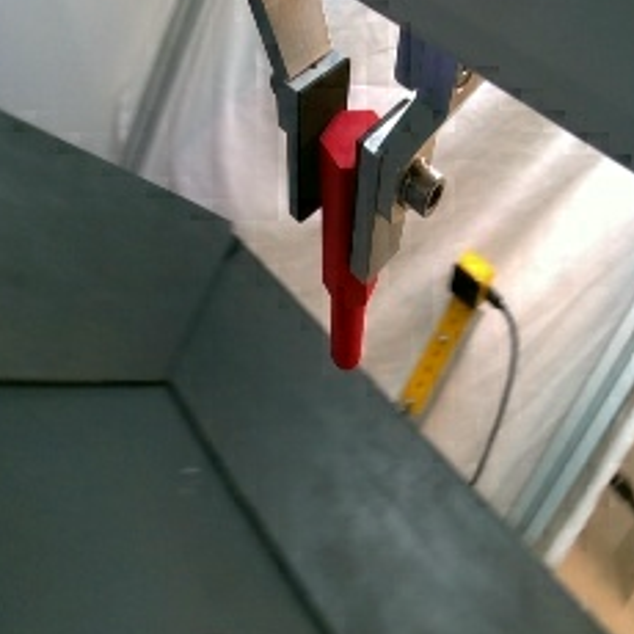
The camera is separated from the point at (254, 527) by 487 mm.
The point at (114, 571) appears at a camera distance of 348 mm.
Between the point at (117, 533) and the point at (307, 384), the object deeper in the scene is the point at (307, 384).
